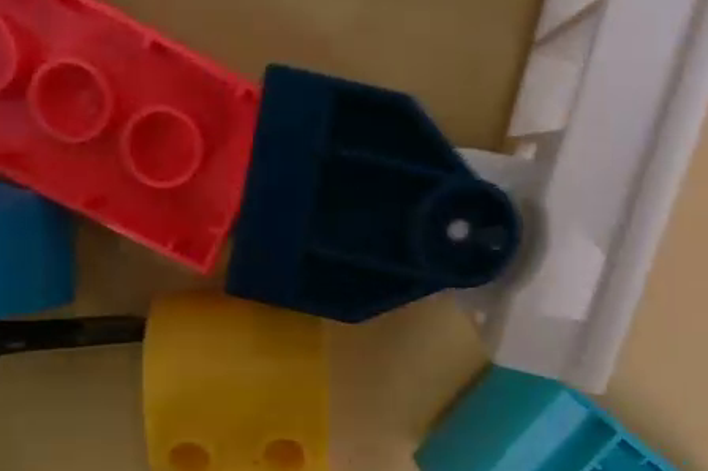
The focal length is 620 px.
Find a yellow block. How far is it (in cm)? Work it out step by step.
Location: (242, 454)
Edge pixels: (145, 444), (327, 439)
Size in pixels = √((327 − 145)² + (444 − 439)²) = 182 px
Real size ≈ 3.1 cm
Distance from the camera = focal length × real size ÷ size in pixels = 620 × 3.1 ÷ 182 = 10.6 cm
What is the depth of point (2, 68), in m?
0.100
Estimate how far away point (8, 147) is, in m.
0.103
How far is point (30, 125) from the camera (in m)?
0.102
